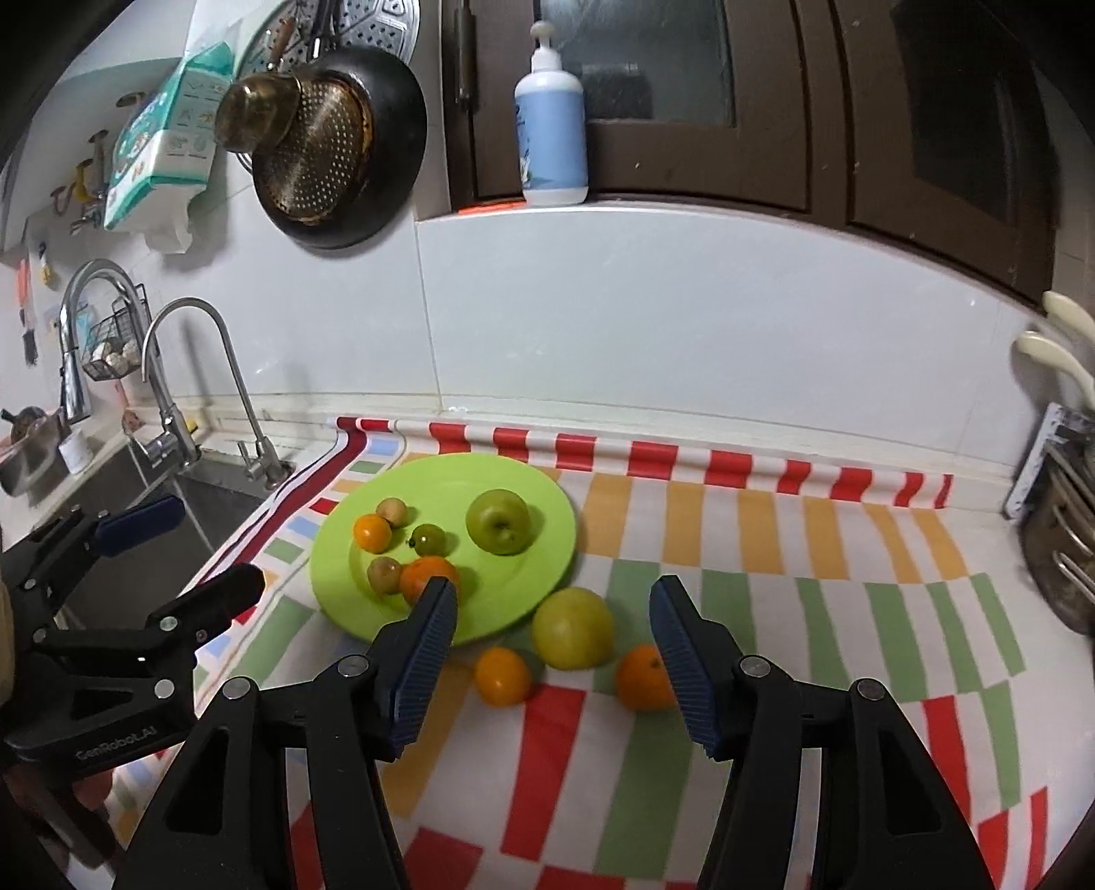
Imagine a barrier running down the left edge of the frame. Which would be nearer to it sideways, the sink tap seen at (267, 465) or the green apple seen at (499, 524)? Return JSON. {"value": "the sink tap"}
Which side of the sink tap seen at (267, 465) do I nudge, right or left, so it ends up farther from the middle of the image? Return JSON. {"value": "right"}
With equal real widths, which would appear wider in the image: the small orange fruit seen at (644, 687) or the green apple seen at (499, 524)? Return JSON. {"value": "the small orange fruit"}
